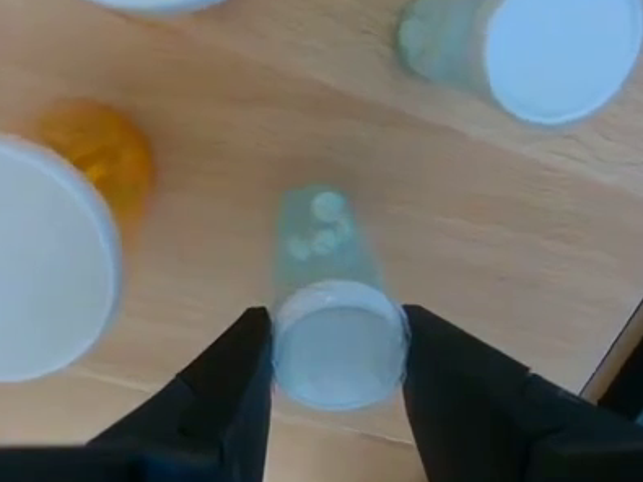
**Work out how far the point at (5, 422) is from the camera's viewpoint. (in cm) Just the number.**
22.0

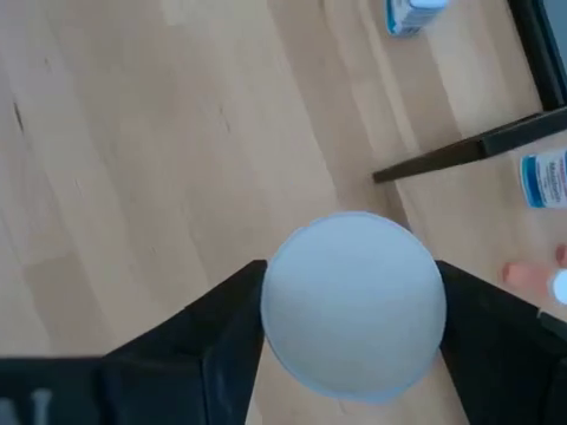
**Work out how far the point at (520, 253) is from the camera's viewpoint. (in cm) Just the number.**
33.3

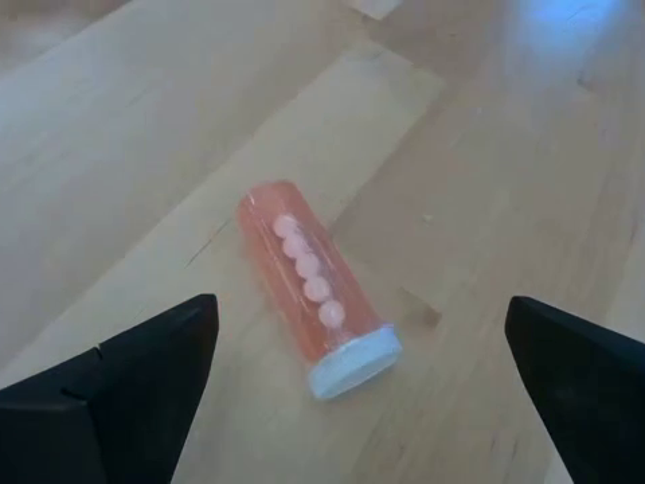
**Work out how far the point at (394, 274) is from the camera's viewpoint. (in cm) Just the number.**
14.7

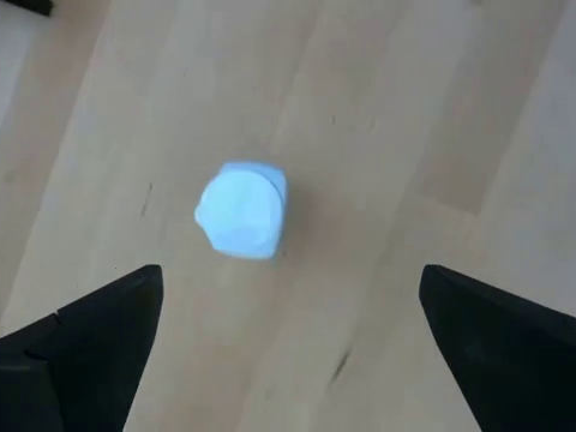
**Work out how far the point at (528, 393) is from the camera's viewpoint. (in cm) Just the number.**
7.2

